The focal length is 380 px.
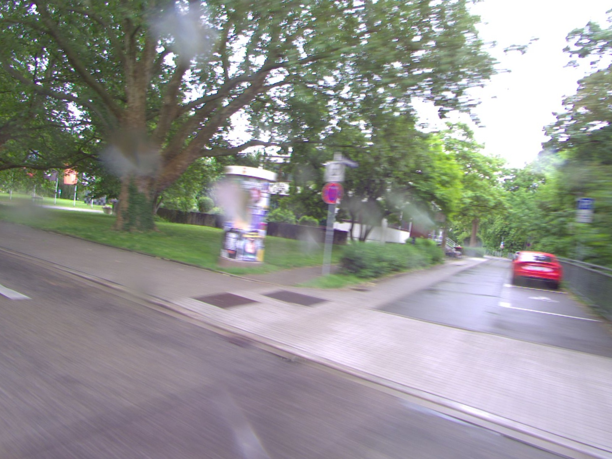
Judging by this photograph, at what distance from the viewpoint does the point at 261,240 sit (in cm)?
1126

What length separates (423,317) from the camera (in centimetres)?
742

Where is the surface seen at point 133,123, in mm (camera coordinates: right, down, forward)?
(-7169, -4242, 16250)

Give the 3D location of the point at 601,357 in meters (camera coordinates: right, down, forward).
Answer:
(4.64, 1.92, 5.64)

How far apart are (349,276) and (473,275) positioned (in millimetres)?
9230

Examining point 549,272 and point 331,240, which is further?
point 331,240

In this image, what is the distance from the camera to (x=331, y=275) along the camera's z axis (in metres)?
12.5

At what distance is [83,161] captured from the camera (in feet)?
96.3

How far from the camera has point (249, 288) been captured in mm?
8703

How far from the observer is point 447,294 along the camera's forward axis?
10.8 metres

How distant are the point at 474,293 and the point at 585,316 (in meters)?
2.95

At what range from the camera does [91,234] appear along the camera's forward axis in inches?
593

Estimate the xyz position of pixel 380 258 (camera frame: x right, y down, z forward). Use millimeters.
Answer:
(2682, 992, 13325)

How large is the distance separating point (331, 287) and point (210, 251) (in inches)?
226

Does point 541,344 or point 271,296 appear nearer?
point 541,344

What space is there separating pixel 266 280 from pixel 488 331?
544 cm

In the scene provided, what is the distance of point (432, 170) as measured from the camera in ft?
72.0

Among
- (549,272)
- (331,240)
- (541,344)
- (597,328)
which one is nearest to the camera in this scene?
(541,344)

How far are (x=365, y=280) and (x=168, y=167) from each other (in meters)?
10.1

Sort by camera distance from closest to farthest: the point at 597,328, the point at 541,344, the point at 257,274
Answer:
the point at 541,344, the point at 597,328, the point at 257,274

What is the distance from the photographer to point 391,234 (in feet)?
124

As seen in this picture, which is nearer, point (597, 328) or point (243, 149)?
point (597, 328)

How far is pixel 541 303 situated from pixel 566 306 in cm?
88
